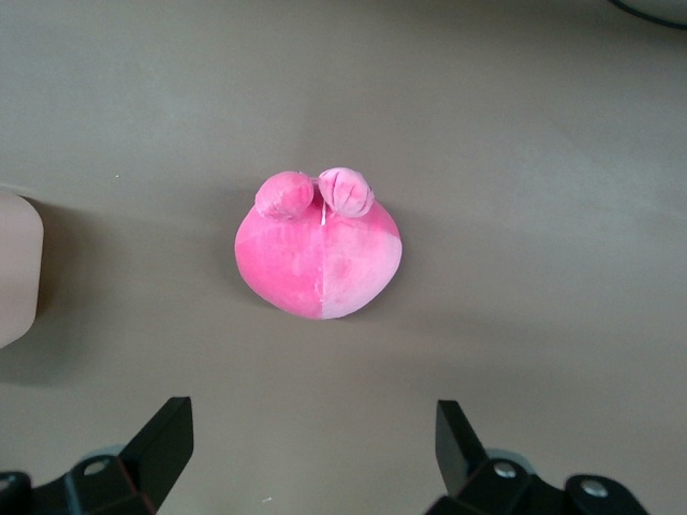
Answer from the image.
how much sideways and how much vertical for the gripper to target the toy at (318,246)
Answer: 1.5 cm left and 4.3 cm up
I need the approach-axis distance from the fingertips to the toy at (318,246).
Answer: 25.7 cm
